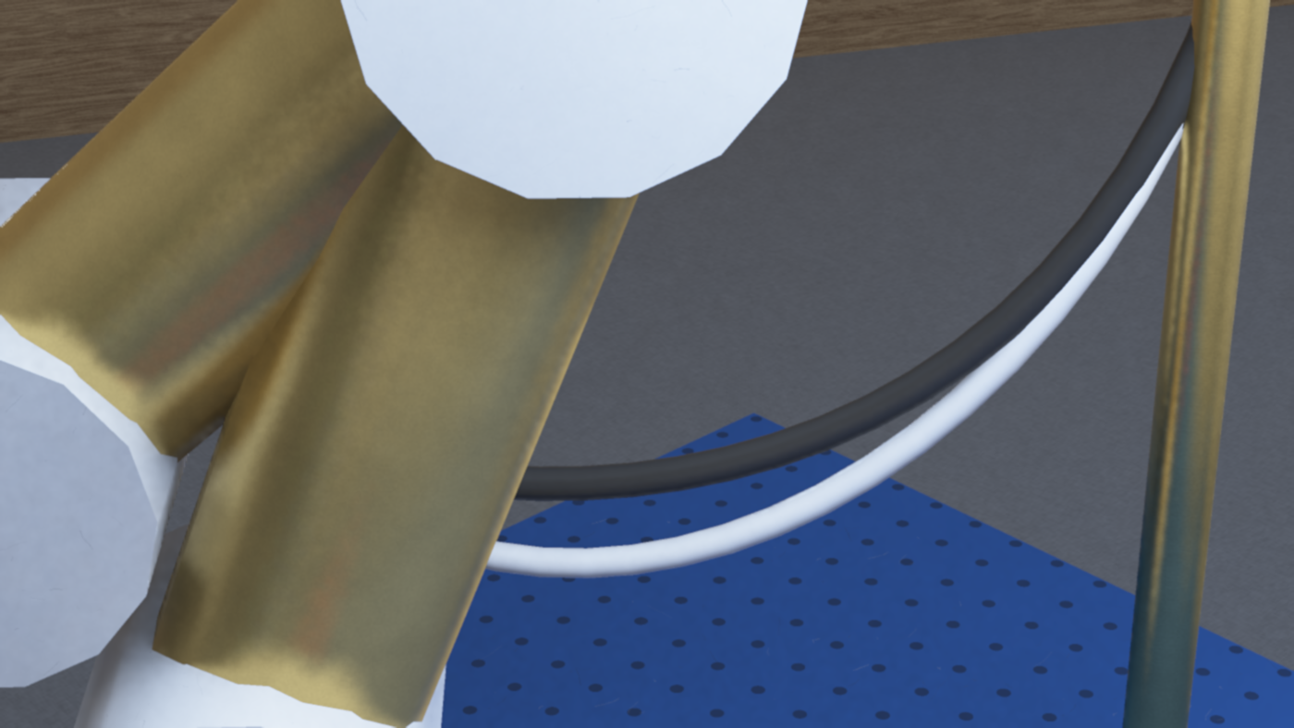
- Work out which of the spot at [623, 585] and the spot at [43, 100] is closer to the camera.
- the spot at [623, 585]
- So how far away from us is the spot at [56, 472] in this picture? (Unit: m)
- ~0.62 m
- Tell me how far into the scene the spot at [796, 195] sits, measured from the camera. (Unit: m)
- ~3.39 m
